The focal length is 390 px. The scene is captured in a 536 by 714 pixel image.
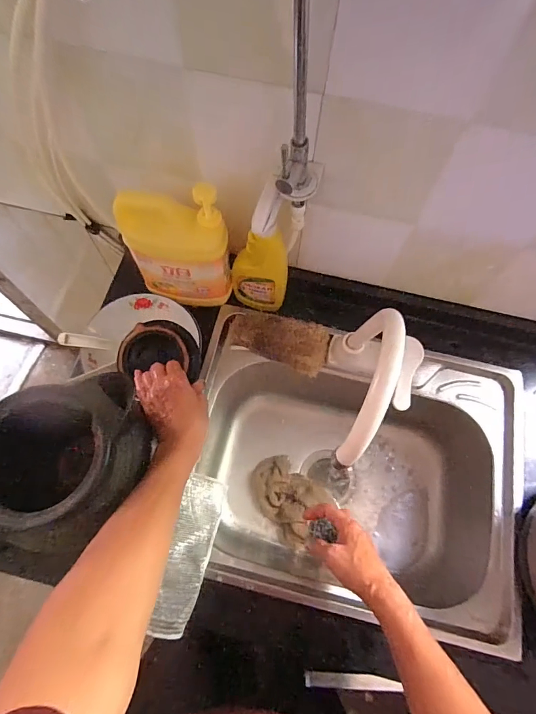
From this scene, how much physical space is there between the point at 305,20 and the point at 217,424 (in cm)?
60.4

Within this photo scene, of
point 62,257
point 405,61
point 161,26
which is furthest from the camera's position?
point 62,257

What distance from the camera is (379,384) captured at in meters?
0.363

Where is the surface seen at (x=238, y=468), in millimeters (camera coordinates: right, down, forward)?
(-57, 217, 752)

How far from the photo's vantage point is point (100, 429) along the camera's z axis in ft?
1.343

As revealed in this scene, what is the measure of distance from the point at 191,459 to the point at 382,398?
229 mm

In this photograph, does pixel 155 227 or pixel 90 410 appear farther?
pixel 155 227

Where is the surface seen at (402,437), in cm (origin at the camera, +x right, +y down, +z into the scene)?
(27.5, 16.4, 79.2)

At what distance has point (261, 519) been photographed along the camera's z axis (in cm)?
73.5

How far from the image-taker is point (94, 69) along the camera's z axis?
418 millimetres

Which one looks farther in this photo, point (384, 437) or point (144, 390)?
point (384, 437)

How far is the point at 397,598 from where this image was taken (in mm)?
413

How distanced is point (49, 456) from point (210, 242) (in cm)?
32.6

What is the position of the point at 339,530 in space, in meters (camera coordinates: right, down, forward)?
(0.092, 0.225, 0.503)

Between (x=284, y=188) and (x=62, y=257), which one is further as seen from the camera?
(x=62, y=257)

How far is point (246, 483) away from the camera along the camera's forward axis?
75.2 centimetres

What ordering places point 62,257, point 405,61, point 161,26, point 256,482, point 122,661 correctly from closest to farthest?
1. point 122,661
2. point 161,26
3. point 405,61
4. point 256,482
5. point 62,257

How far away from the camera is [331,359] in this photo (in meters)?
0.636

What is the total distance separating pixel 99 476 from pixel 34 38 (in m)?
0.441

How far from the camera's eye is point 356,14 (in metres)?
0.436

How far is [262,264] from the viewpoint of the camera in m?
0.572

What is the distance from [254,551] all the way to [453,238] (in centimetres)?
61.7

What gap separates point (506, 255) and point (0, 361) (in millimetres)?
1552
